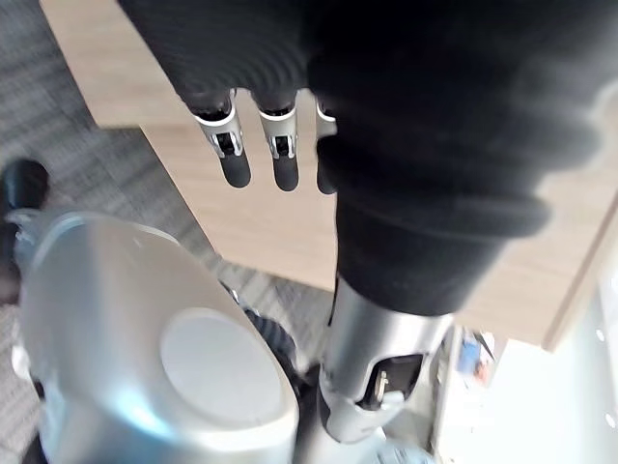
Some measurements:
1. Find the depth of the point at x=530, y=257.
43.3 cm
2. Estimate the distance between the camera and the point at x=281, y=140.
15.8 cm
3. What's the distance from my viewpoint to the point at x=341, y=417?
9.5 cm
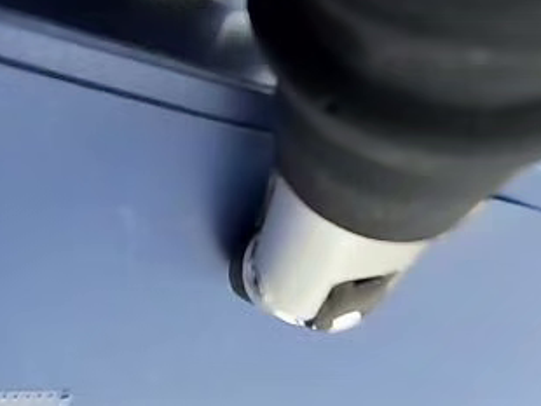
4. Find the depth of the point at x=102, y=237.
10.2 cm
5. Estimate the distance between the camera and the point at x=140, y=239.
10.5 cm
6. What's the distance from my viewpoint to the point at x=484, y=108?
6.3 cm
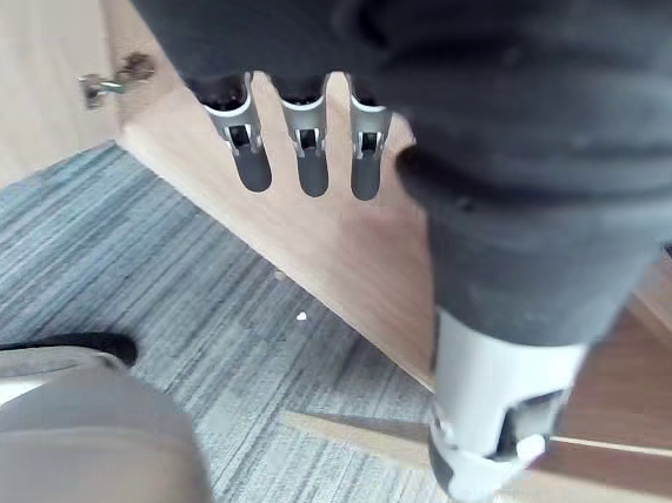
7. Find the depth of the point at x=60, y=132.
47.4 cm
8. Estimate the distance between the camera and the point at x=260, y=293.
63.7 cm
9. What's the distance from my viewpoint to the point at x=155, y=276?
57.8 cm
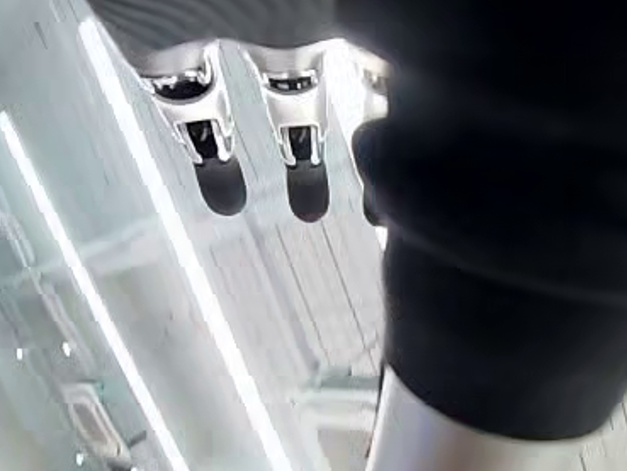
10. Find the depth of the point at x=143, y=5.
6.8 cm
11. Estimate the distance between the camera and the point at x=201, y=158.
15.4 cm
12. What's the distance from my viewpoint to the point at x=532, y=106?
4.6 cm
